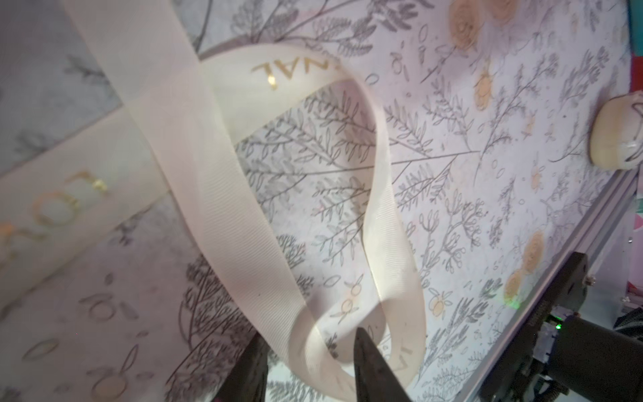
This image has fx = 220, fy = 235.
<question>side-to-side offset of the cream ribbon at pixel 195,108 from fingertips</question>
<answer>3.7 cm left</answer>
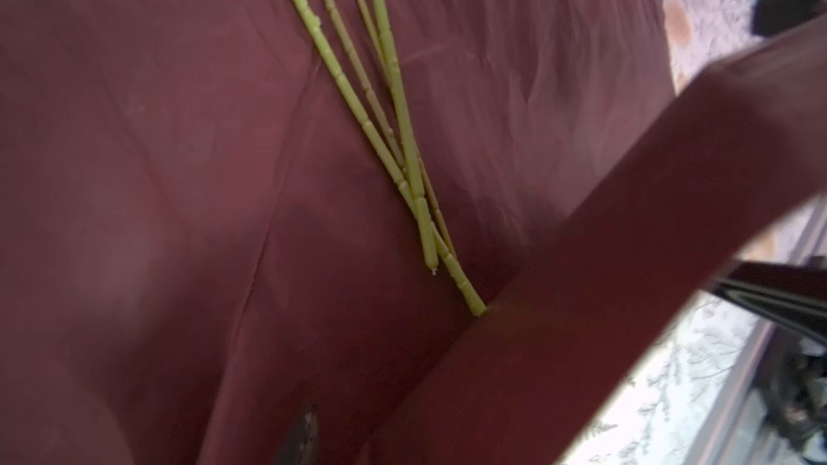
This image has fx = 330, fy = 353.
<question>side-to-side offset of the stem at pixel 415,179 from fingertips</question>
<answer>2.4 cm right</answer>
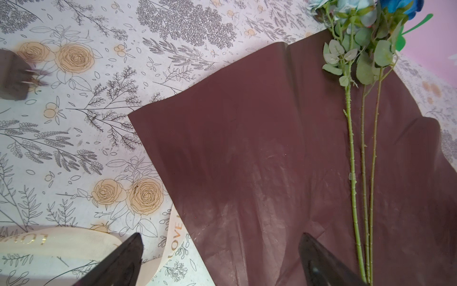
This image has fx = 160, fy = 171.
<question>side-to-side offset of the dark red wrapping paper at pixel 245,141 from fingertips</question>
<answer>3.6 cm right</answer>
